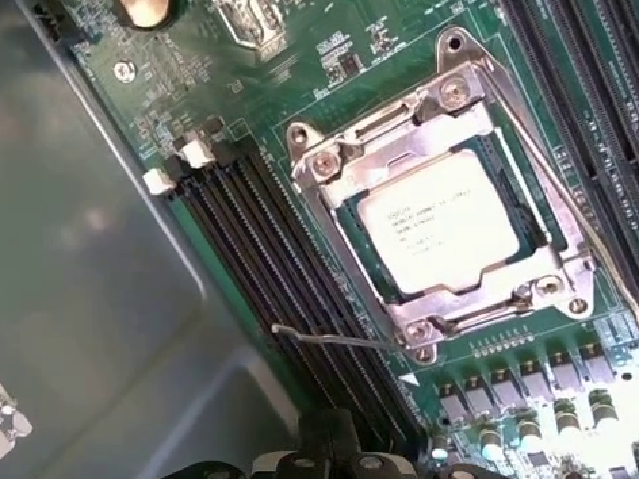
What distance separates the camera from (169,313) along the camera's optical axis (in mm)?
190

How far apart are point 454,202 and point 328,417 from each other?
0.258 ft

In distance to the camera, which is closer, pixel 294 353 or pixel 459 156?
pixel 459 156

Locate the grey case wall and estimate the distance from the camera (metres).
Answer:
(10, 214), 0.149 metres

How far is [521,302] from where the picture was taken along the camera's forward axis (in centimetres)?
18.3

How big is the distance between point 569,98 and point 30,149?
163mm

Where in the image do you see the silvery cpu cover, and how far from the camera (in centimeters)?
(383, 145), 17.4 centimeters

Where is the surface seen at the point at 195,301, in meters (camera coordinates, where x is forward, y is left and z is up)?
(0.205, 0.049, -0.024)

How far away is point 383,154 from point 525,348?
0.086 metres

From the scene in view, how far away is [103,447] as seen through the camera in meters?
0.144

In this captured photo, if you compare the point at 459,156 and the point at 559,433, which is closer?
the point at 459,156

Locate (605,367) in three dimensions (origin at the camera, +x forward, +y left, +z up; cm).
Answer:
(18.0, -9.5, -4.3)

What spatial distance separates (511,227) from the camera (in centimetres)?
17.1

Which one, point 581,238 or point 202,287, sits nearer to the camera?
point 581,238

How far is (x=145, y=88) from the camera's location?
19.5 cm

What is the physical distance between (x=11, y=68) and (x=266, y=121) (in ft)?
0.283

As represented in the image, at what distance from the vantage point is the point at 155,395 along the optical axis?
16.8 centimetres

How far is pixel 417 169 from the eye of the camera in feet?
0.566

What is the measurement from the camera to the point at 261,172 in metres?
0.189
